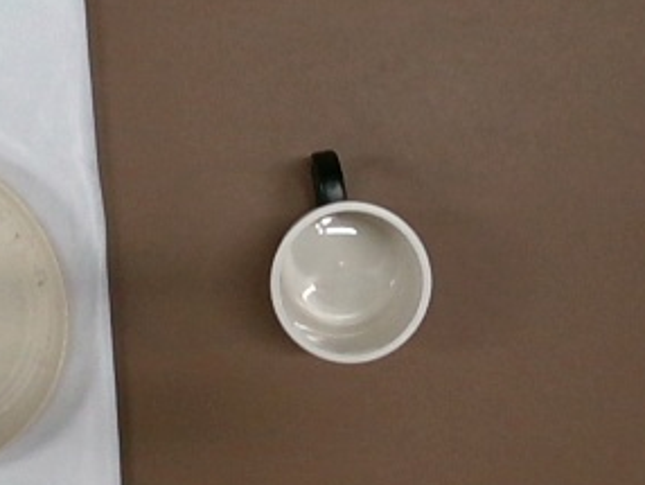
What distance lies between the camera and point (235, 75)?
23.14 inches

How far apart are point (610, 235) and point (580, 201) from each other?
0.032 metres

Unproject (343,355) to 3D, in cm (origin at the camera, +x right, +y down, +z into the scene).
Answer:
(1.3, 7.1, 54.7)

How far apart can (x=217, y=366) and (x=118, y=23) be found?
0.791ft

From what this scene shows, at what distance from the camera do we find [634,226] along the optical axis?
0.610 meters

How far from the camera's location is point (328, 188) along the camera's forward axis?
21.22 inches

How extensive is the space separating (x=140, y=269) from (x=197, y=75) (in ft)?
0.448

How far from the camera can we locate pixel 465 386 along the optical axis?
0.614 metres

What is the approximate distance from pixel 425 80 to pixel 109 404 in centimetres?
30.9

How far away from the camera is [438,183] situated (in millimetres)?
601

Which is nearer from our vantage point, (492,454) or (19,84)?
(19,84)

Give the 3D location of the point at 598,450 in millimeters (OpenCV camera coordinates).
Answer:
(196, 148, 622)

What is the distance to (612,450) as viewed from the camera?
24.52 inches

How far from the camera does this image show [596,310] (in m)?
0.614

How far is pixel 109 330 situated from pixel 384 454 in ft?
0.695

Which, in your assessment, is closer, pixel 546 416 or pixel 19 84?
pixel 19 84

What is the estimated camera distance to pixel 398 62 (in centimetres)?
59.2

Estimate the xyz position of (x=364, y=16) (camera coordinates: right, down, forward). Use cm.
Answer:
(2.7, -14.9, 58.9)

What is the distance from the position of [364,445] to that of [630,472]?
0.192 m

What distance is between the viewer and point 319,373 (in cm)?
60.9
